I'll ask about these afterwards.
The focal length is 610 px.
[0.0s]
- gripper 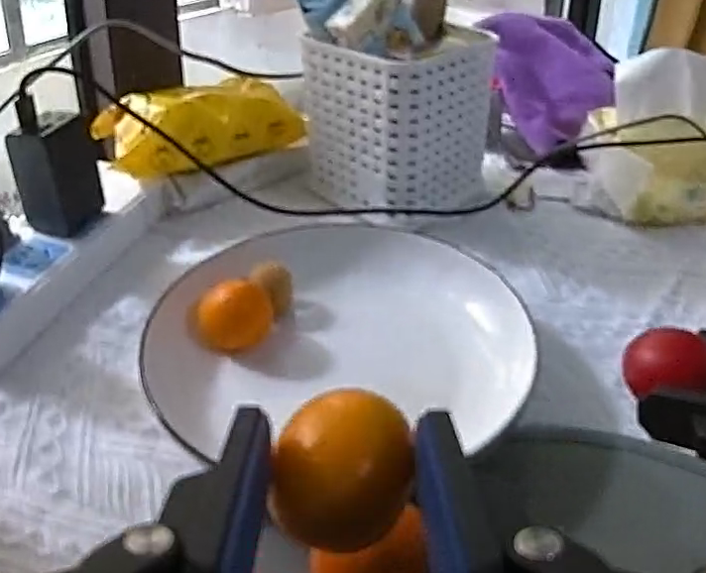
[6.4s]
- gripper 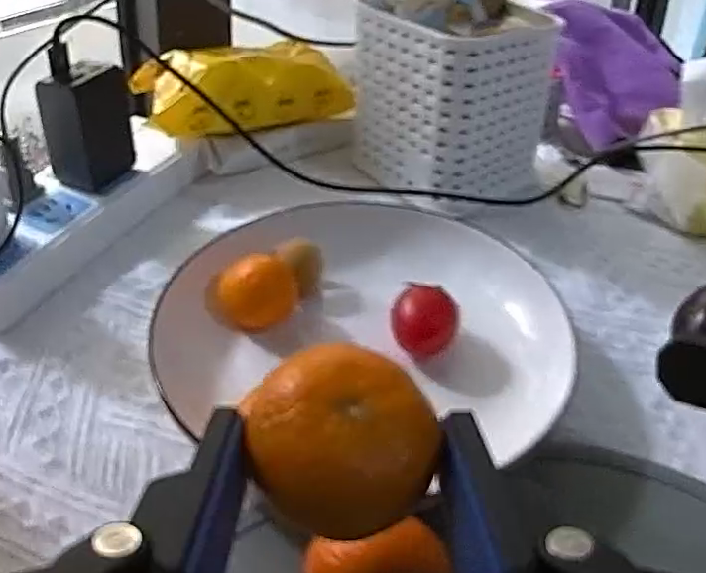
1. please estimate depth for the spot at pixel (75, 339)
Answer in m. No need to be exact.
0.27
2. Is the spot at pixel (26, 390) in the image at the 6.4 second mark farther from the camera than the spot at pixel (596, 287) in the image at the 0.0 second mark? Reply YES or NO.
NO
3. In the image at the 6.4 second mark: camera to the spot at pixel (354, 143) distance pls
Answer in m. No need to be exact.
0.42
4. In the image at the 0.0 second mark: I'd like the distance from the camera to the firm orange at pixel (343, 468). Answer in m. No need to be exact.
0.12
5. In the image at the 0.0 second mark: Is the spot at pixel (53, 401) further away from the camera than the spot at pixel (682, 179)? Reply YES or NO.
NO
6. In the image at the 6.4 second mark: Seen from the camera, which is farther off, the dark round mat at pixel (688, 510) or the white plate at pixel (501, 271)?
white plate
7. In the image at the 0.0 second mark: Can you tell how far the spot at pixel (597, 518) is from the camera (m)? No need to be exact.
0.22
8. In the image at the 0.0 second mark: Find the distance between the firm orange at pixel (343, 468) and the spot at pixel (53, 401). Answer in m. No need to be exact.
0.21
